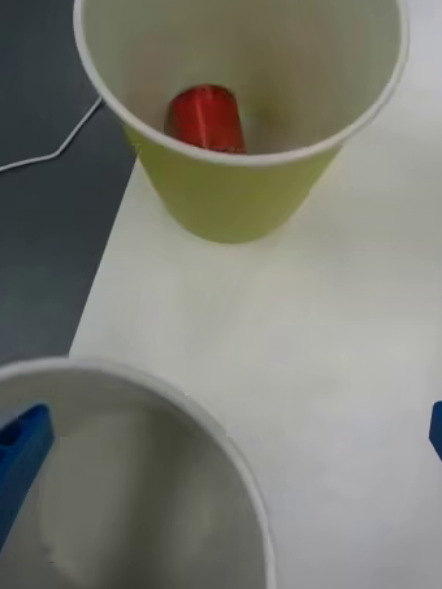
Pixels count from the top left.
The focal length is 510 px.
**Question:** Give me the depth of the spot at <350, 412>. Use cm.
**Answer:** approx. 49.0 centimeters

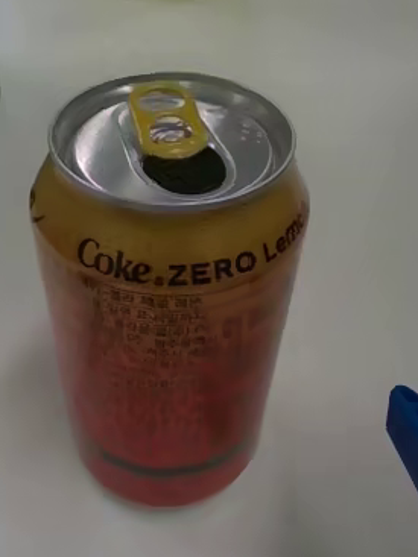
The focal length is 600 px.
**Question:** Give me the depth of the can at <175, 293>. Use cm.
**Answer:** approx. 12.6 centimeters

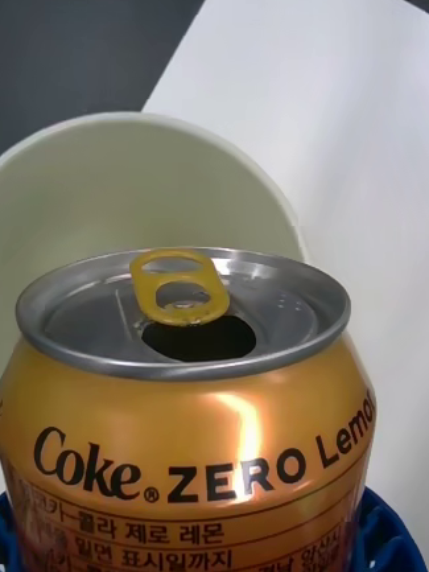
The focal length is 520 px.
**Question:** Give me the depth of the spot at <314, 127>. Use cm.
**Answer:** approx. 61.8 centimeters

